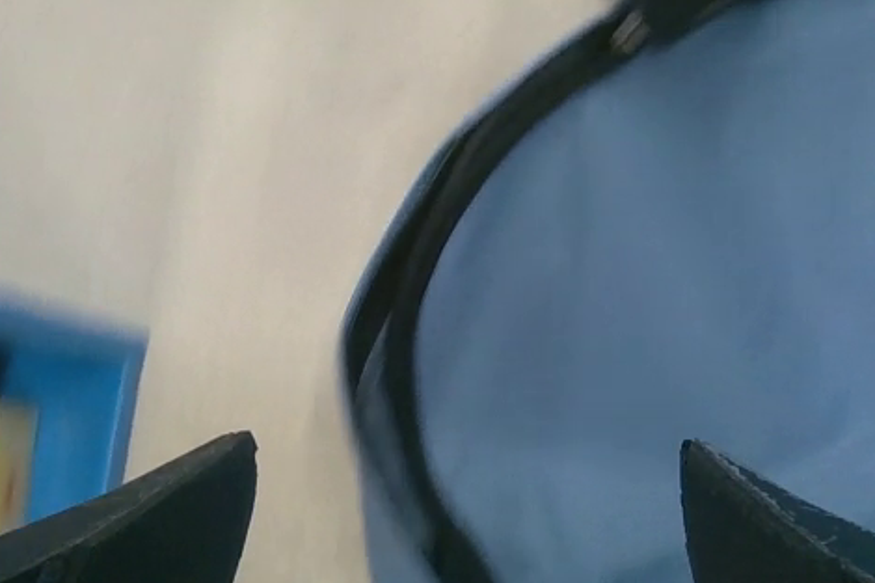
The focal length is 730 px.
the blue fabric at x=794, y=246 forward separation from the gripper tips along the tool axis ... 13 centimetres
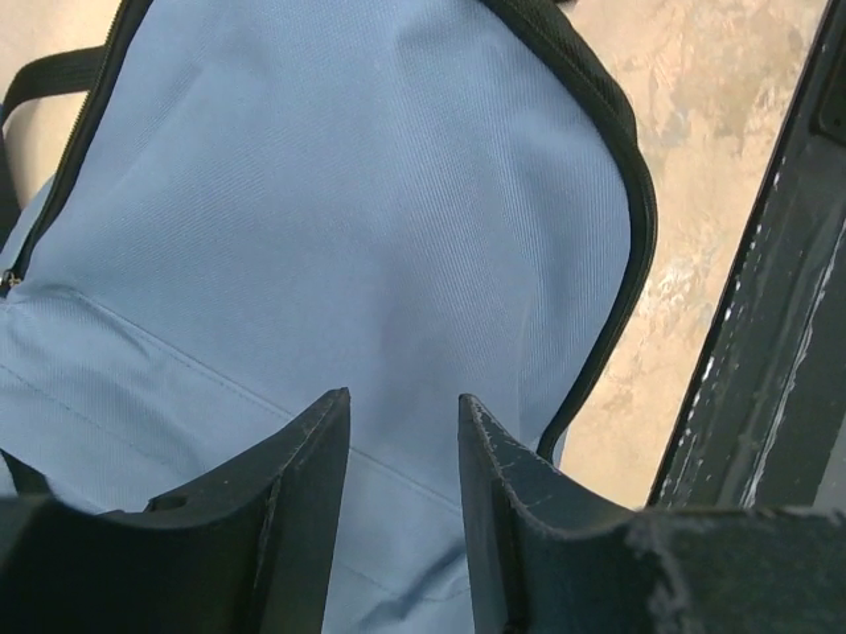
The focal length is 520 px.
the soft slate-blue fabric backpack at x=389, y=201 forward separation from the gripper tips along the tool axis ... 7 centimetres
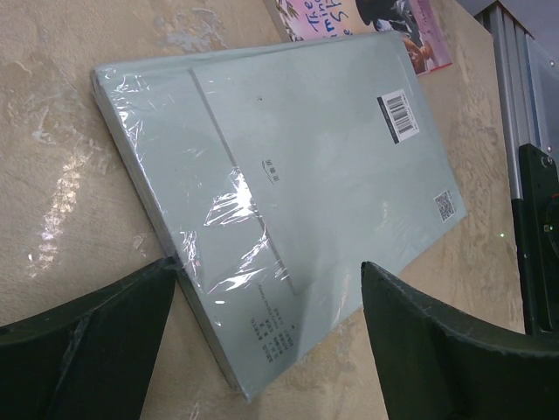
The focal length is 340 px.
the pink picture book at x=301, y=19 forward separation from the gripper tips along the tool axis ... 16 centimetres
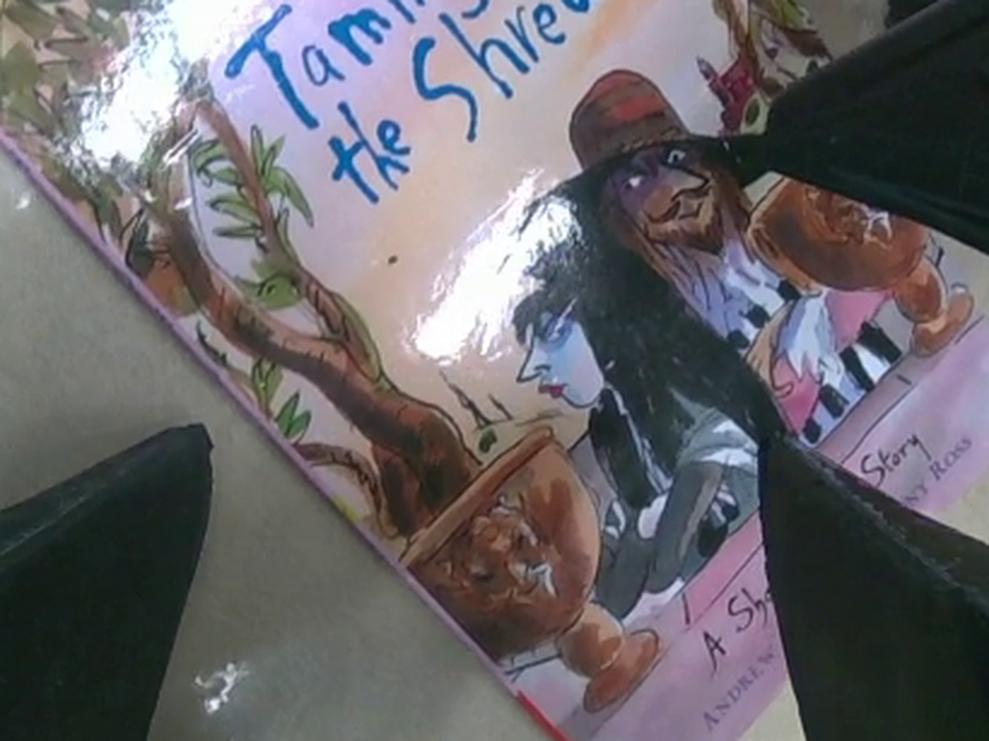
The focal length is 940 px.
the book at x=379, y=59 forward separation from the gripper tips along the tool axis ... 5 centimetres
